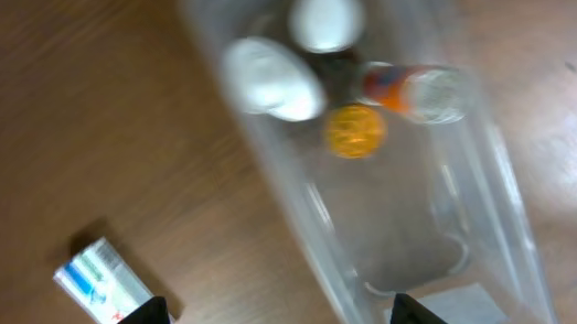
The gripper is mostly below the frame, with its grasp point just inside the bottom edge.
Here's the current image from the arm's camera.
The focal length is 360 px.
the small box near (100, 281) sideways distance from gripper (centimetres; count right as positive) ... -17.6
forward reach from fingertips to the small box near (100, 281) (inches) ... 7.8
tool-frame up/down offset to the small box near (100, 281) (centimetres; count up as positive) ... -16.1
